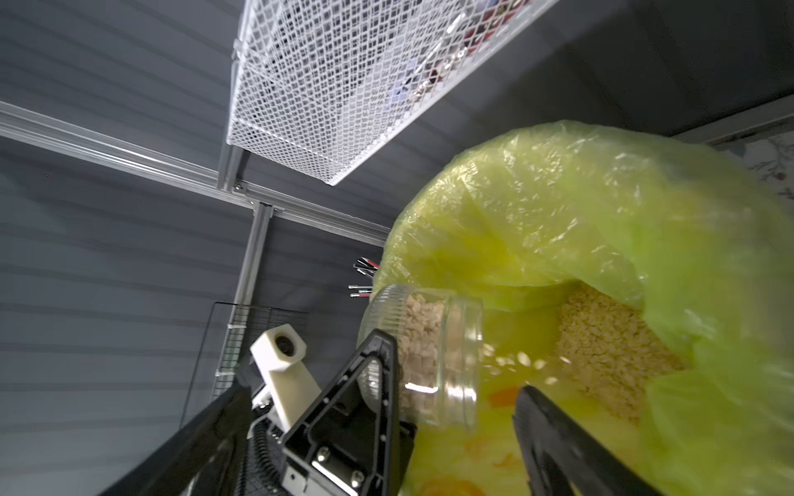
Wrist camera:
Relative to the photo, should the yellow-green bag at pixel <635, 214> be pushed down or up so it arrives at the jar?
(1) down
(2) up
(1)
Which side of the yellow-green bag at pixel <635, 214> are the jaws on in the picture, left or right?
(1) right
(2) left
(2)
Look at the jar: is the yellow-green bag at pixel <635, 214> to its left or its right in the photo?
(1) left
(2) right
(2)
